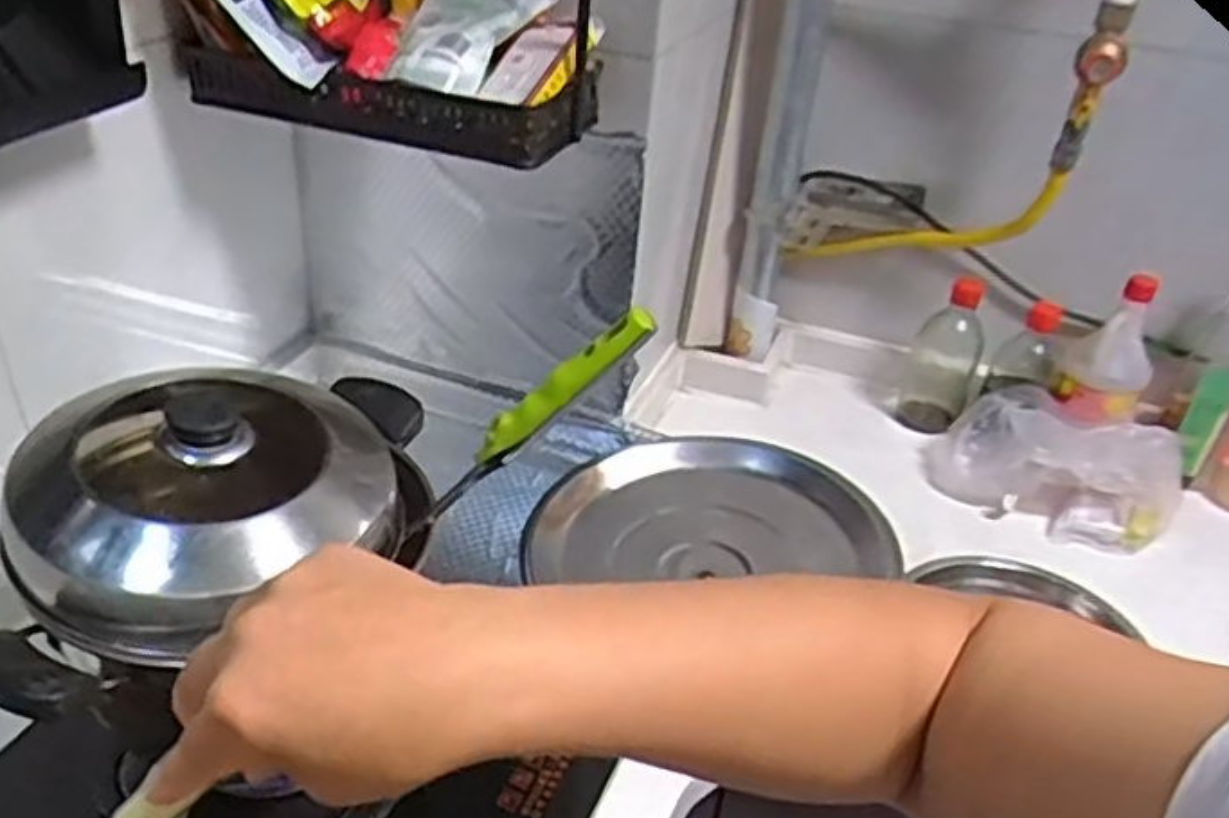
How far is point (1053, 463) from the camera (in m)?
1.158
